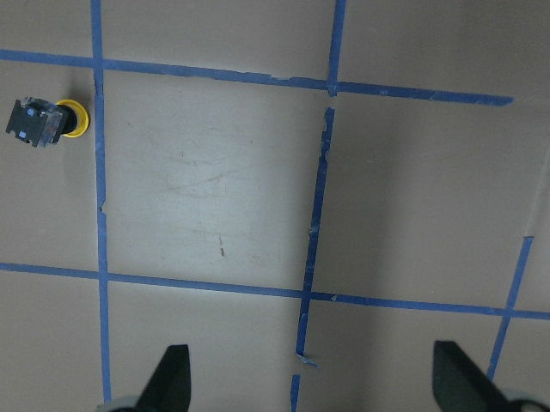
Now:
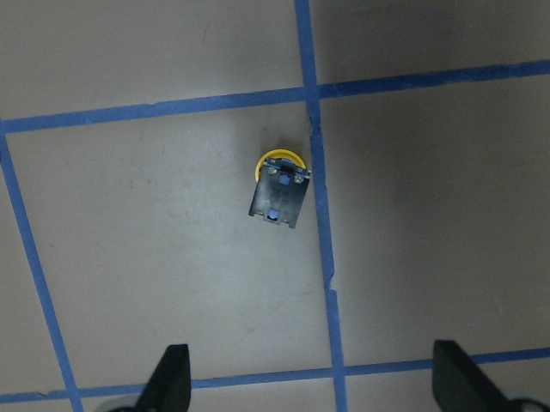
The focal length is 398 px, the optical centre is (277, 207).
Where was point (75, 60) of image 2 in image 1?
out of view
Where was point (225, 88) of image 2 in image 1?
[35, 47]
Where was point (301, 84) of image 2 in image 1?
[90, 55]
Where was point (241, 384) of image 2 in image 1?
[30, 274]
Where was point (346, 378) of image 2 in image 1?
[110, 283]
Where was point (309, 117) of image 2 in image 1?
[94, 80]
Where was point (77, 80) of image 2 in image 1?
out of view
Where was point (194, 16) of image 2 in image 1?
out of view
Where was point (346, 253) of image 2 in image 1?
[115, 187]
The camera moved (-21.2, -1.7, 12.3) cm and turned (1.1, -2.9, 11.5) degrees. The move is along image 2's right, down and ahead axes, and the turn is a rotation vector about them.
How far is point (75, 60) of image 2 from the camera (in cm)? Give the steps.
Match in image 1: out of view, so can't triangulate
Depth: about 28.9 cm
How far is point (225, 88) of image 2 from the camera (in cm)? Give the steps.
Match in image 1: (35, 47)
Lens distortion: small
With the camera's turn undone = (35, 47) rotated by (-1.1, 2.9, -11.5) degrees = (38, 108)
Parallax in x = 38 - 225 = -187 px
Pixels from centre = 38 - 277 = -239 px
Depth = (focal length * move right - pixels from centre * move ahead) / parallax = (398 * (-21.2) - (-239) * 12.3) / (-187) = (-8437.6 - (-2939.7)) / (-187) = -5497.9 / (-187) = 29.4 cm
